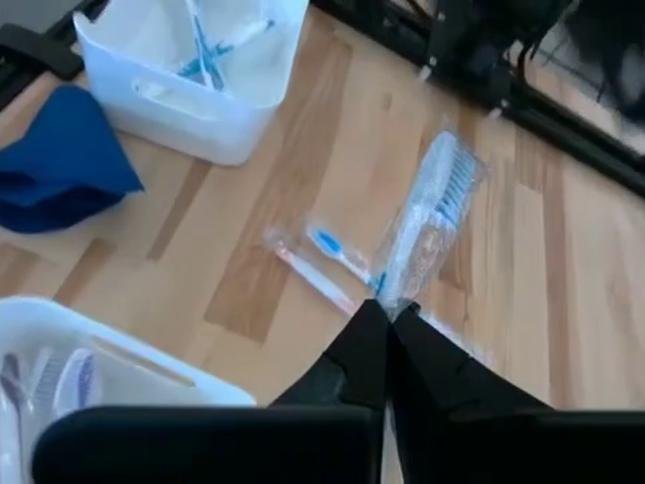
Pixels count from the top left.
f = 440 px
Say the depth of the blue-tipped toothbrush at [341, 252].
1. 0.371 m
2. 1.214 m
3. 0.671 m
1
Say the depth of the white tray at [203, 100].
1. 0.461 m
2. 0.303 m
2
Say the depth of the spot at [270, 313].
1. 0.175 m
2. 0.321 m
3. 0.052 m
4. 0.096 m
2
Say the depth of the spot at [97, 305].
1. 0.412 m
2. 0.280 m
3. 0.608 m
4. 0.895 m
2
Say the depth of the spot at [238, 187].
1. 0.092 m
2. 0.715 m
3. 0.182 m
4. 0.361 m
4
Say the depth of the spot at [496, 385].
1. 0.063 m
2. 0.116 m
1
